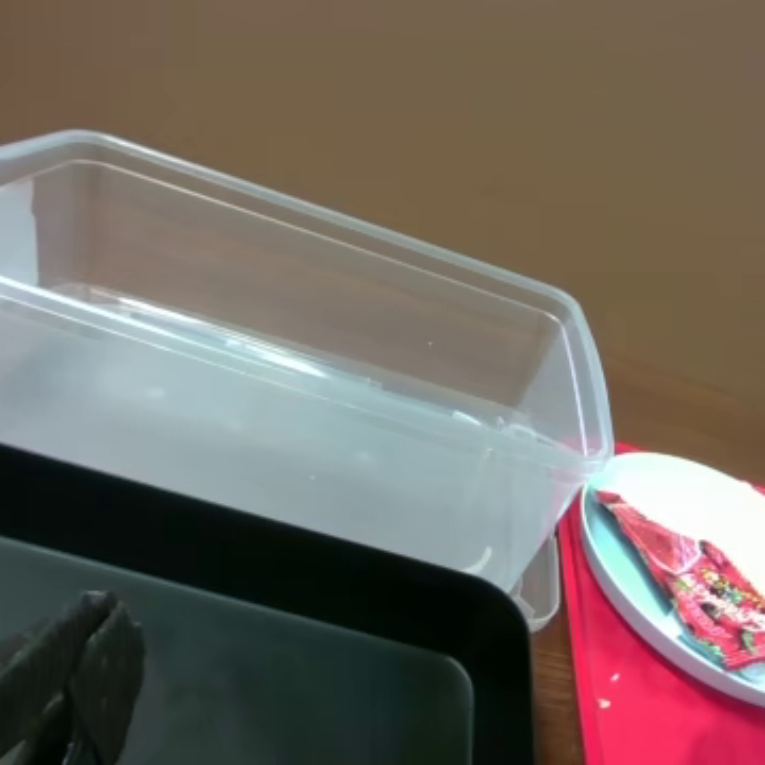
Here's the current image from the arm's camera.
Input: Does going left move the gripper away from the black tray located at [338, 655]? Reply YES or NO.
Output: NO
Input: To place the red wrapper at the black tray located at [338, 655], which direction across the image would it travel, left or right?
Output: left
